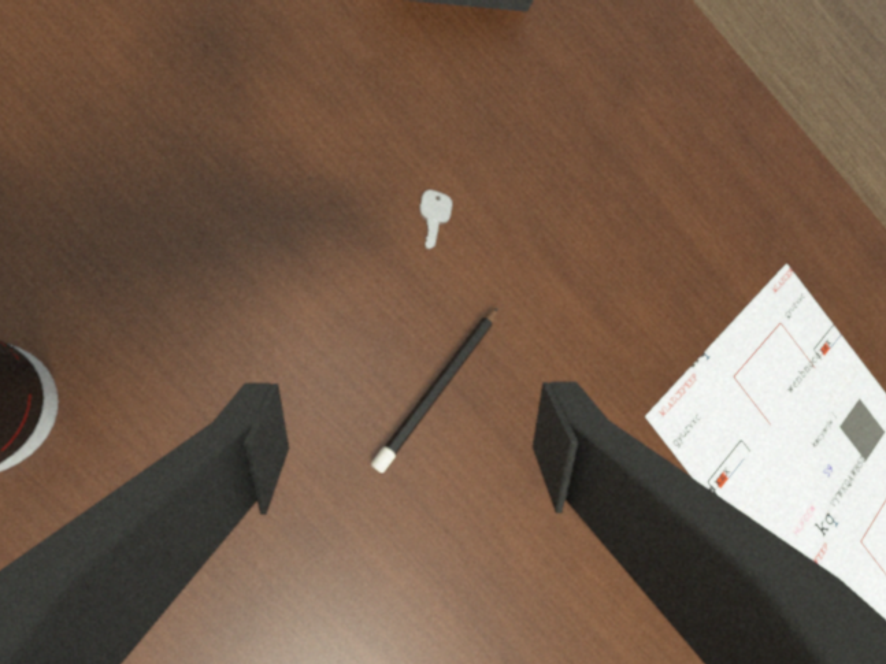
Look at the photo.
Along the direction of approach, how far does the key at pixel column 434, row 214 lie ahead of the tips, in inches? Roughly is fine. Estimated 9 in.
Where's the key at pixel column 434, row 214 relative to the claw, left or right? I'd say right.
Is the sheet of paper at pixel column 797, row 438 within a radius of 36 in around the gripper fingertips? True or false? True
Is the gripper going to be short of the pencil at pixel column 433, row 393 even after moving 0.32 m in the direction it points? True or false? False
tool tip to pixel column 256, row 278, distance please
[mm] About 202 mm straight-line.
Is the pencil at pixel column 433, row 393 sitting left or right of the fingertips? Right for the pencil at pixel column 433, row 393.
